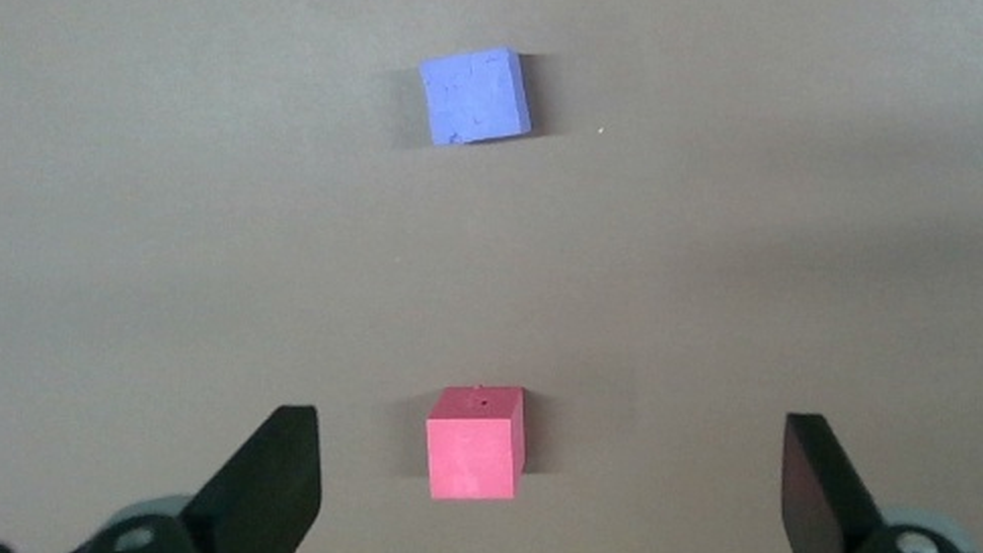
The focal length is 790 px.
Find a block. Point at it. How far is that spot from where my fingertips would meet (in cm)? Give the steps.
Where the fingertips would meet: at (552, 457), depth ≈ 16.4 cm
Block: at (477, 424), depth ≈ 54.5 cm
Ahead = object depth - fingertip depth = 54.5 - 16.4 = 38.1 cm
Right of the fingertips ≈ -7.6 cm
Down from the fingertips ≈ 12.1 cm
Distance = √(ahead² + right² + down²) = √(38.1² + (-7.6)² + 12.1²) = 40.7 cm
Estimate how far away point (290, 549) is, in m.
0.135
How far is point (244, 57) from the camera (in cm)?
58.8
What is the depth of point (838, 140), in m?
0.581
